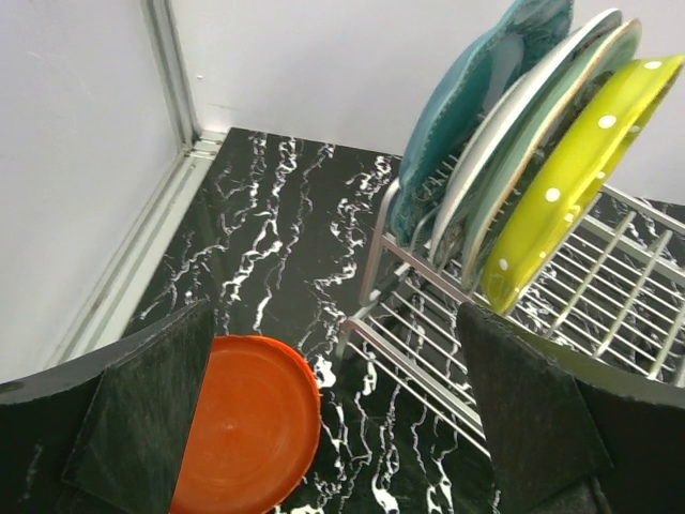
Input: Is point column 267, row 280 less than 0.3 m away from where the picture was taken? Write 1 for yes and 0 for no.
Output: 0
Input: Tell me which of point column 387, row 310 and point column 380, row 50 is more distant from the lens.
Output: Point column 380, row 50.
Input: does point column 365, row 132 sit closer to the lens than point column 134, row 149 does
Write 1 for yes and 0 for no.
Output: 0
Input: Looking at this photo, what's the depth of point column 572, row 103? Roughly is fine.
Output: Around 0.21 m.
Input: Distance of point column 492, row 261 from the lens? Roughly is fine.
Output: Around 0.25 m.
